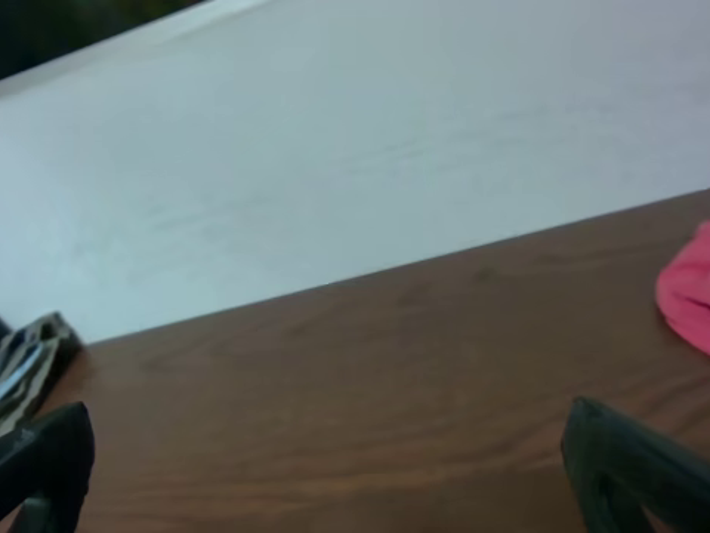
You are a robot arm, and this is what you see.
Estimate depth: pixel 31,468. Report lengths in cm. 7.3 cm.
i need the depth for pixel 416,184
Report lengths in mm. 585 mm.
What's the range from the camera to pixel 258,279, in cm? 64.6 cm.
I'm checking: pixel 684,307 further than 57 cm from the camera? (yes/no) No.
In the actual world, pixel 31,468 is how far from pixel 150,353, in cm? 59.6 cm.
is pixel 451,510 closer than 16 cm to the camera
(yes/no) No.
